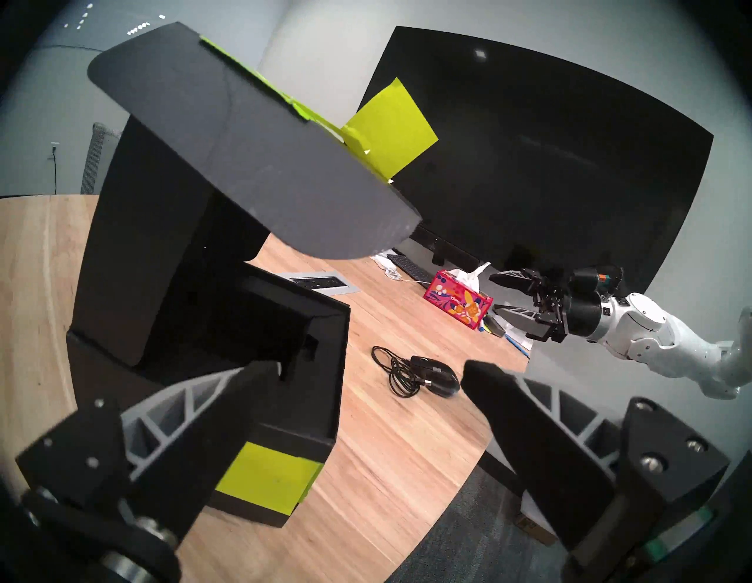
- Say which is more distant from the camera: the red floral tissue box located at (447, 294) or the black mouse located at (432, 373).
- the red floral tissue box
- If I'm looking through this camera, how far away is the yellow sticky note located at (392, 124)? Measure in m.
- about 0.238 m
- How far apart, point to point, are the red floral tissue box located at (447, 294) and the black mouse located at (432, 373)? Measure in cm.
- about 53.7 cm
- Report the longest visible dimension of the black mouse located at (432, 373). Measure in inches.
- about 4.6 in
